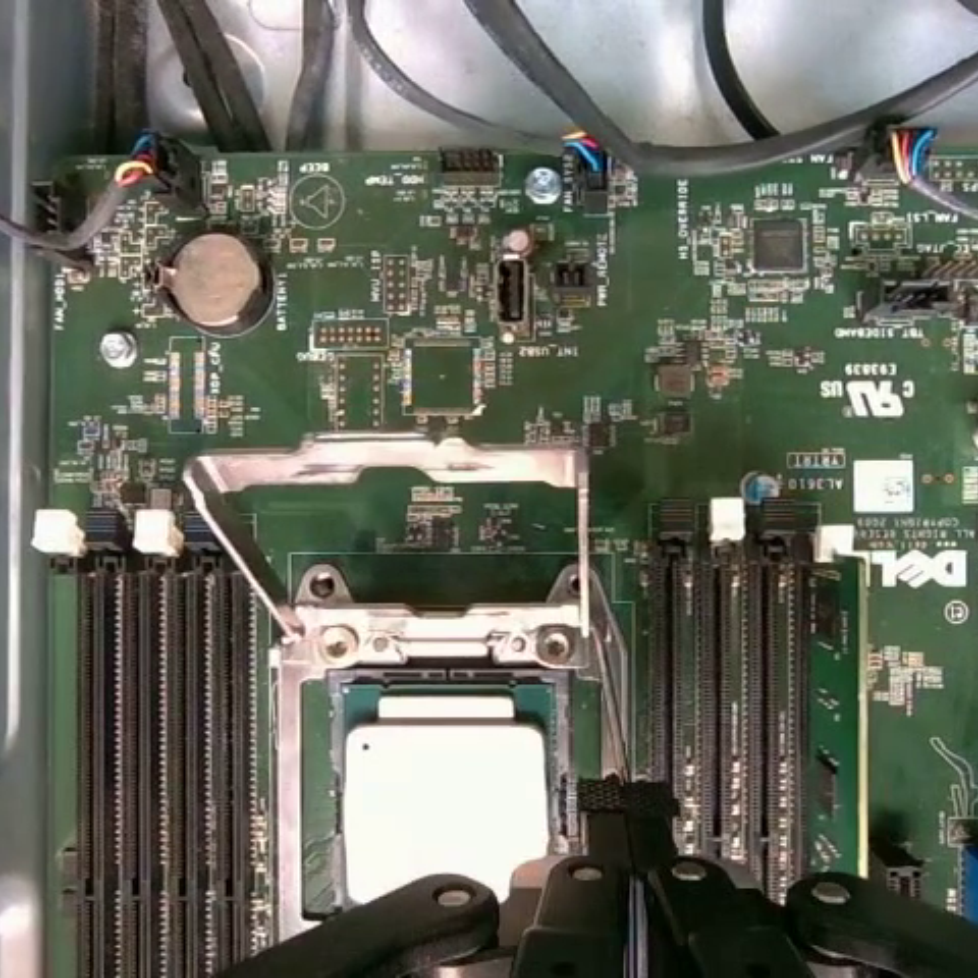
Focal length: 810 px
What is the distance between the camera and the green motherboard seen at column 811, row 347? A rough figure will do. Spell it out.
Eighteen centimetres
